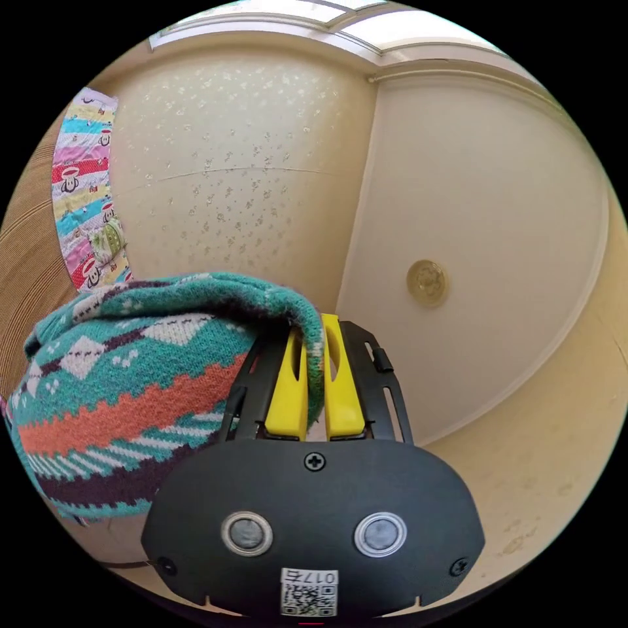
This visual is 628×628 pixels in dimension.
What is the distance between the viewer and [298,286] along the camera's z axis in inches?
91.07
